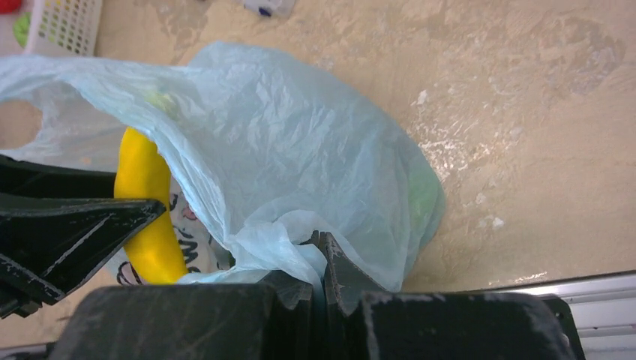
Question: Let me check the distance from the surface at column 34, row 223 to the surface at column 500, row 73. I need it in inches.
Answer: 15.5

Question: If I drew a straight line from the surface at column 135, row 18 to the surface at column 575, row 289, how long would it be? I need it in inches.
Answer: 26.3

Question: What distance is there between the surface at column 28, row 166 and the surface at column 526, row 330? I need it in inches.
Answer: 11.0

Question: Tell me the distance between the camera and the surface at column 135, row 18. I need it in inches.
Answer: 19.8

